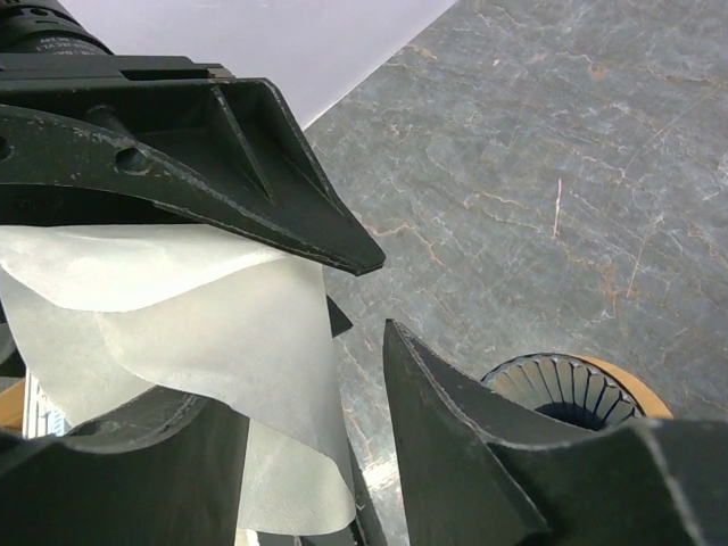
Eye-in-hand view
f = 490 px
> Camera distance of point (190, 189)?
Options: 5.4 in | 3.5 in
5.4 in
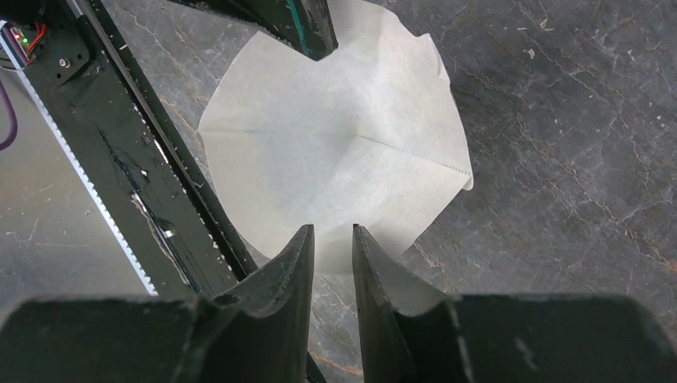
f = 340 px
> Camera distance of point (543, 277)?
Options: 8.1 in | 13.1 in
13.1 in
